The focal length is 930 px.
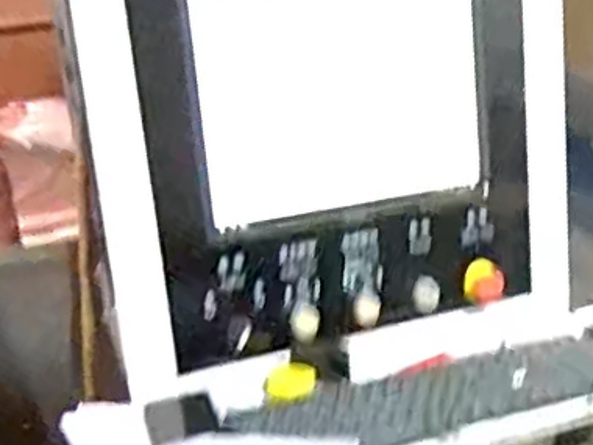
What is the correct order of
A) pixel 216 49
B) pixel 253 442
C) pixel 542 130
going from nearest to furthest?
pixel 253 442 < pixel 216 49 < pixel 542 130

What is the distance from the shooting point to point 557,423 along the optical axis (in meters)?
0.95

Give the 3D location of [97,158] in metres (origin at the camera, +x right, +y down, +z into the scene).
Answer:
(-0.215, -0.070, 1.032)

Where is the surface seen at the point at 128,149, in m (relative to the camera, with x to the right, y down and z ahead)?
(-0.183, -0.081, 1.036)

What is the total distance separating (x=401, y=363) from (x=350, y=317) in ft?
0.27

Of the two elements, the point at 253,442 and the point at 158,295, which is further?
the point at 158,295

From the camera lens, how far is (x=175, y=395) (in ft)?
3.58

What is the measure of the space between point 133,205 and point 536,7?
1.760 ft

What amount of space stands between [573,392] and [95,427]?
0.52 meters

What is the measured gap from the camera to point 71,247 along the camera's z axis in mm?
2910

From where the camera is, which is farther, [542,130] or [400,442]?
[542,130]

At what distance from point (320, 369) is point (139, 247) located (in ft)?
0.81

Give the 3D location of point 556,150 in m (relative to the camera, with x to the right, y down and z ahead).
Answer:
(0.334, -0.092, 1.167)

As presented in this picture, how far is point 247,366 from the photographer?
3.639 ft

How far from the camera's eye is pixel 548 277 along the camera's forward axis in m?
1.20

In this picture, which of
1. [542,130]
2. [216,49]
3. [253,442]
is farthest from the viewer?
[542,130]

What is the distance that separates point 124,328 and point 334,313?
0.805 ft

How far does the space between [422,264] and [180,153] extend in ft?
1.08

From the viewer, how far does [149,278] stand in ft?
3.51

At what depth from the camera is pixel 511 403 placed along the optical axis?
0.97m

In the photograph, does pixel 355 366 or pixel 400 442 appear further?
pixel 355 366

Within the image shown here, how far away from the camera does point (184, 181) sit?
3.471 feet

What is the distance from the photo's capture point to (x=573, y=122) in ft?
6.09
